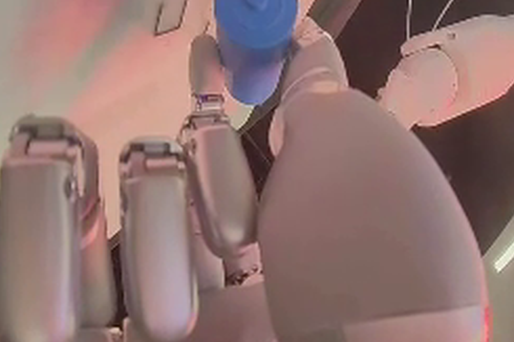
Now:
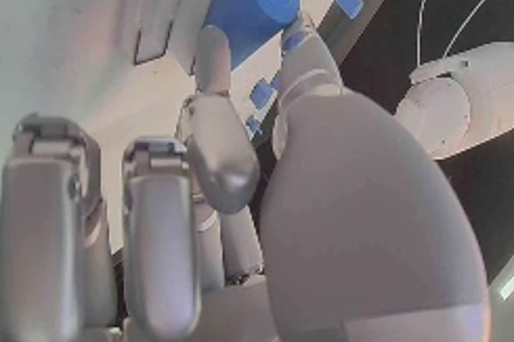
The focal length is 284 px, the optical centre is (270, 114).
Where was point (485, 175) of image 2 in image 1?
[475, 145]
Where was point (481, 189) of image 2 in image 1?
[472, 161]
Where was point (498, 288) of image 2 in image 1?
[491, 261]
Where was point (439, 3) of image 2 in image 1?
out of view
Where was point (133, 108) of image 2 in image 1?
[148, 76]
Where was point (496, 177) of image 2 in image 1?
[487, 149]
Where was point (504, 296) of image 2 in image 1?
[498, 269]
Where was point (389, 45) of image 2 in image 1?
[380, 20]
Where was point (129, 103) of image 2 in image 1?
[145, 72]
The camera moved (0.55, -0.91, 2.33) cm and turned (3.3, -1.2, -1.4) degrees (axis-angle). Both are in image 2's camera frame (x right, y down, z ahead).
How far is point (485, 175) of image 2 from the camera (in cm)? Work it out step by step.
Same point in image 1: (475, 145)
Lens distortion: too large to triangulate
Depth ≈ 83.5 cm
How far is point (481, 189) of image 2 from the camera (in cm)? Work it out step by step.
Same point in image 1: (472, 161)
Lens distortion: too large to triangulate
Depth ≈ 85.2 cm
